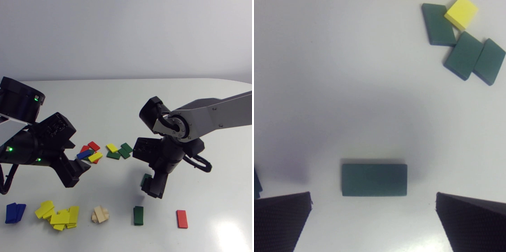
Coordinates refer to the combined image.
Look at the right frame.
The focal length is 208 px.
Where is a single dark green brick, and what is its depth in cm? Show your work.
Pixel: (374, 179)
Opposite edges: (341, 180), (406, 180)
Apparent size = 406 - 341 = 65 px
Physical size ≈ 4.2 cm
Distance from the camera = focal length · physical size / apparent size = 208 · 4.2 / 65 = 13.4 cm
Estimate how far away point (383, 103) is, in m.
0.140
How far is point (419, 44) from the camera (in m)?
0.145
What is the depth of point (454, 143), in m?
0.142
